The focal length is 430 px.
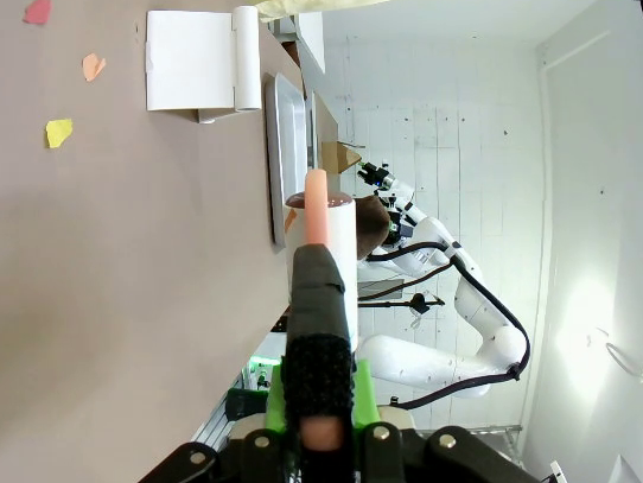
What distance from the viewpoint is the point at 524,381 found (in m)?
3.946

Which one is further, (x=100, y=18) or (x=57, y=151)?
(x=100, y=18)

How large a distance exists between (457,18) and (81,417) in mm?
3938

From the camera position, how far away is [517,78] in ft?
12.041

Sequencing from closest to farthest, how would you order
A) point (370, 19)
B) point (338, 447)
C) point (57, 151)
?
point (338, 447)
point (57, 151)
point (370, 19)

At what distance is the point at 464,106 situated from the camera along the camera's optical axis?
3866mm

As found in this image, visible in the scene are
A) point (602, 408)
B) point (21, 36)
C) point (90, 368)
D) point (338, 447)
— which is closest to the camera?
point (338, 447)

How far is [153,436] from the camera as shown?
1.157 feet

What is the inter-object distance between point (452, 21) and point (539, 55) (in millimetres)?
929

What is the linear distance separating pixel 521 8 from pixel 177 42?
11.167 feet

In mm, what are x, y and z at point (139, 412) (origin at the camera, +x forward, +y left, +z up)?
(334, 162, -149)

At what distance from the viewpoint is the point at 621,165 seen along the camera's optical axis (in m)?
2.335

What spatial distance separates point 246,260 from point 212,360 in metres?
0.189

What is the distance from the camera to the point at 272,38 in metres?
0.839

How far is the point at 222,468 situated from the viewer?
0.322 feet

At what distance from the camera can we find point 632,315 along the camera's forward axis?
219.4cm

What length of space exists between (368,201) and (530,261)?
3.446 m

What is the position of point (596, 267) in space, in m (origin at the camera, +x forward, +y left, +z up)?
(2.733, -2.038, -0.152)

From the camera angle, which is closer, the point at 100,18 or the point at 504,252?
the point at 100,18

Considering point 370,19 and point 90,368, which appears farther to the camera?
point 370,19

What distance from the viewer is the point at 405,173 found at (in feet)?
13.509

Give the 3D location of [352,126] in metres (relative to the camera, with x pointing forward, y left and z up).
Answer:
(4.190, -0.316, 1.157)

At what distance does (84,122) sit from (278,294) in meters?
0.623
